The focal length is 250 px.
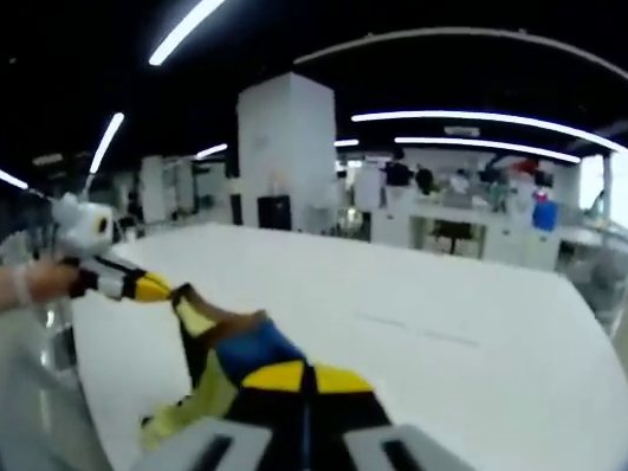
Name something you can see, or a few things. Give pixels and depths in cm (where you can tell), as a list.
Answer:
- table [458,331]: 45.1 cm
- garment [224,349]

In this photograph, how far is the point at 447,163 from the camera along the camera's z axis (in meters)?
5.538

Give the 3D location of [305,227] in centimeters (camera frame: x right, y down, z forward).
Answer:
(-10.4, -9.7, 316.0)

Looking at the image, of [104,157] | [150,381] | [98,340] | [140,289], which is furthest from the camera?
[104,157]

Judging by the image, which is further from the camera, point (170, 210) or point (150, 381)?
point (170, 210)

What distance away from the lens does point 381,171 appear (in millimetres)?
2591

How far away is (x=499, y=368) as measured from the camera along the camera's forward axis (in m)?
0.313

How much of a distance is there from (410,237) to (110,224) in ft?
8.342

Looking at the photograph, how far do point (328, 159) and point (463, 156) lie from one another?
4.280 metres

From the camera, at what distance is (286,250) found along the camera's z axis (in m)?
1.111

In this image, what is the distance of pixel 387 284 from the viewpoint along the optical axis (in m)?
0.720

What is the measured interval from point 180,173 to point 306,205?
407.2cm

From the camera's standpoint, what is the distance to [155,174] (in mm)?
4969

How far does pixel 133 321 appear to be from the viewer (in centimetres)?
48.2

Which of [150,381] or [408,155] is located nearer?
[150,381]

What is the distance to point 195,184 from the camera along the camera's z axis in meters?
5.680

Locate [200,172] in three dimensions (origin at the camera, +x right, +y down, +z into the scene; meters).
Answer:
(-2.843, -1.631, 5.689)

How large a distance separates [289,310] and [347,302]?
0.151 m
